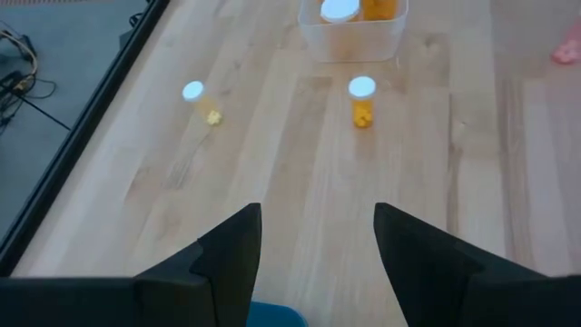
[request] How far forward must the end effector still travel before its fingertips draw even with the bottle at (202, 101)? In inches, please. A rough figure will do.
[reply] Roughly 10 in ahead of the tips.
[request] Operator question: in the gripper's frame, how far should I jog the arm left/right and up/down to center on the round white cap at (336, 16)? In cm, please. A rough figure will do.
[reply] Shift 4 cm to the right and 10 cm up.
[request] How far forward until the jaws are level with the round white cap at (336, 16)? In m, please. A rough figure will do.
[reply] Approx. 0.28 m.
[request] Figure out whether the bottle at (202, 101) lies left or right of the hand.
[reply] My answer: left.
